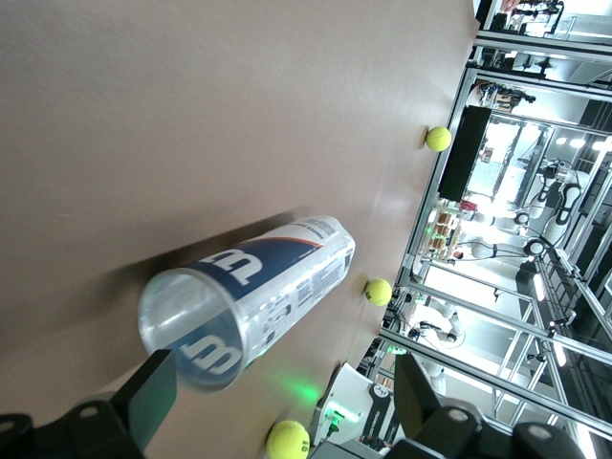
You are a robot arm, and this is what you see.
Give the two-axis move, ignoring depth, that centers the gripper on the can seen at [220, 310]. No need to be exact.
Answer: 4 cm left and 1 cm up
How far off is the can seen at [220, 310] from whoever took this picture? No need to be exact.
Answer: 22 cm
